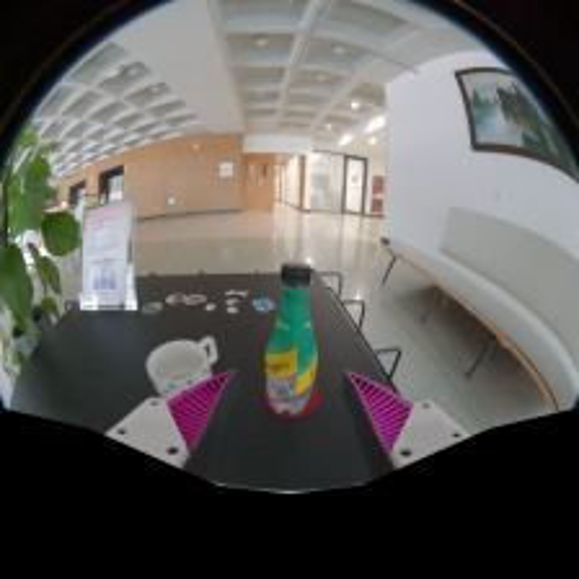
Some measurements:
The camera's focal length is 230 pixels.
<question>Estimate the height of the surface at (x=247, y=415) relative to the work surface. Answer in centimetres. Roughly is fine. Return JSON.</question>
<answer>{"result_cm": 0}</answer>
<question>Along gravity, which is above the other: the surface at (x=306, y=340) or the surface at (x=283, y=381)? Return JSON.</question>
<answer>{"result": "surface at (x=306, y=340)"}</answer>
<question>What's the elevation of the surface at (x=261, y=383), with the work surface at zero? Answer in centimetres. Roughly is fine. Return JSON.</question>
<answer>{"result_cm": 0}</answer>
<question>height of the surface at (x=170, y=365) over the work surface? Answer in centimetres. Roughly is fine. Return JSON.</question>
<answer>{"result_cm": 5}</answer>
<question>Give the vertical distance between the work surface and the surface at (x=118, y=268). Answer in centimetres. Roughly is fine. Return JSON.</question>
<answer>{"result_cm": 11}</answer>
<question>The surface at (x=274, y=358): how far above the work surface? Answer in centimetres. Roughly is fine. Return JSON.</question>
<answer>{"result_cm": 12}</answer>
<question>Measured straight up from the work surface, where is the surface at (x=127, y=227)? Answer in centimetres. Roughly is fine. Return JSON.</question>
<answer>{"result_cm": 22}</answer>
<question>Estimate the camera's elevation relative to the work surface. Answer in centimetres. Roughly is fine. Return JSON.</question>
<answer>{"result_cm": 29}</answer>
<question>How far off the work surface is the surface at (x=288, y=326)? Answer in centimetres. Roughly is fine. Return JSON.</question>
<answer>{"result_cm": 16}</answer>
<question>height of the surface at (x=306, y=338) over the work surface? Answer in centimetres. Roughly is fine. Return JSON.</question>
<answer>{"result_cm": 14}</answer>
